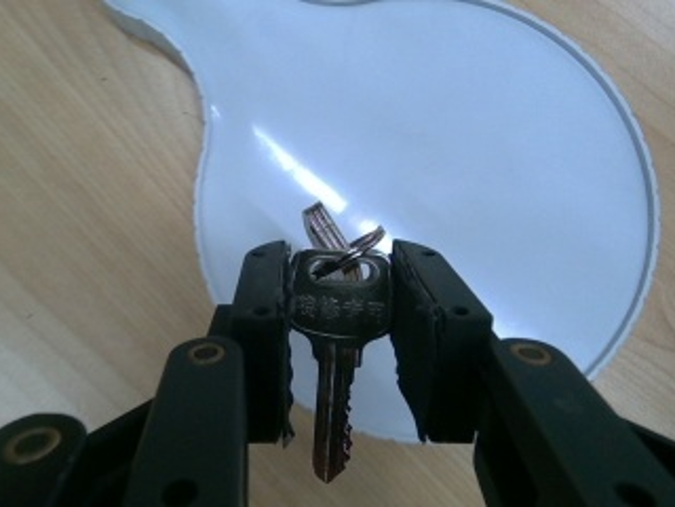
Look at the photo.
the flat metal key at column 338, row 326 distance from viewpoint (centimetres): 9
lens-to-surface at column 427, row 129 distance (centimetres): 18
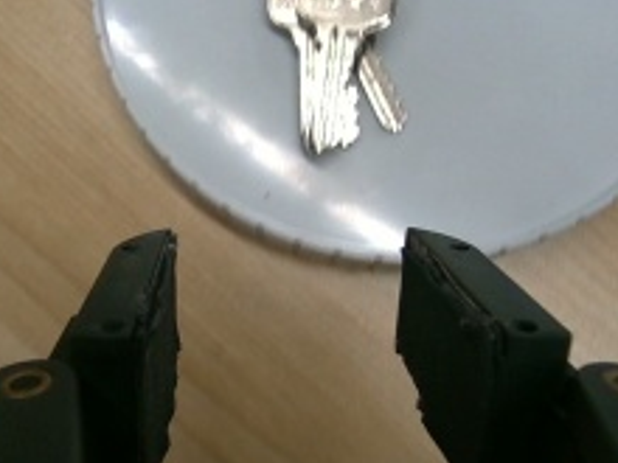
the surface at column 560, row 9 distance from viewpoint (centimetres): 17
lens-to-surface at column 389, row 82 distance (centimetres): 16
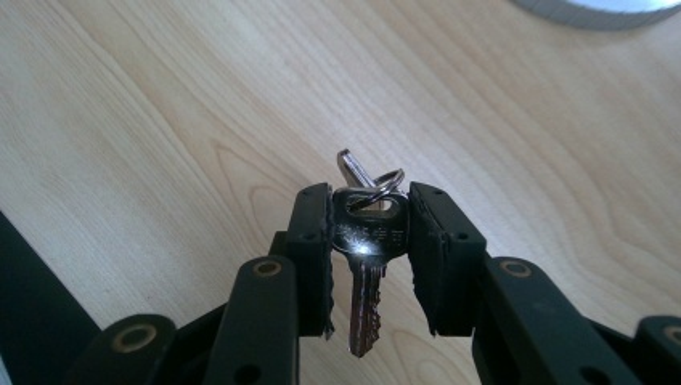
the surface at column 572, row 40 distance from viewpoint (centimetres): 19
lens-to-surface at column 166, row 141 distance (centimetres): 18
